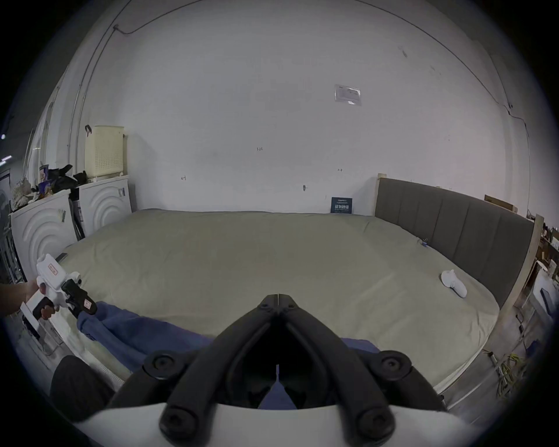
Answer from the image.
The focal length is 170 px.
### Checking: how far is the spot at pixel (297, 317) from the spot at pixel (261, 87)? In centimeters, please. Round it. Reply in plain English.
~142 centimeters

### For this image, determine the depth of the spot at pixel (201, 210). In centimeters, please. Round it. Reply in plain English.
Around 127 centimeters.

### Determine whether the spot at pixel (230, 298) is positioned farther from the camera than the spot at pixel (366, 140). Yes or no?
no

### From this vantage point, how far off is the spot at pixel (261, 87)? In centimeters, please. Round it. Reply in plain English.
Depth: 98 centimeters.

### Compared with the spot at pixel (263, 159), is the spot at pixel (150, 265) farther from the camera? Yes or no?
no

